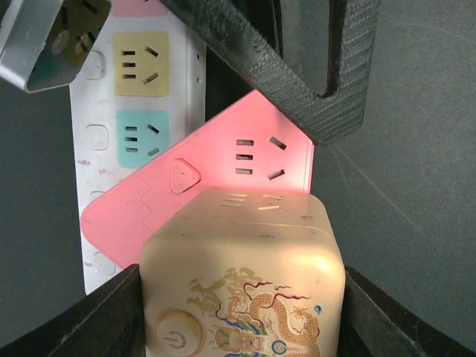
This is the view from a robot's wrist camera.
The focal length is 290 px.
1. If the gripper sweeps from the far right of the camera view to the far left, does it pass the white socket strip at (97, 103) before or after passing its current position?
After
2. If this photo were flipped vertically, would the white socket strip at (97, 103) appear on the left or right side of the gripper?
Left
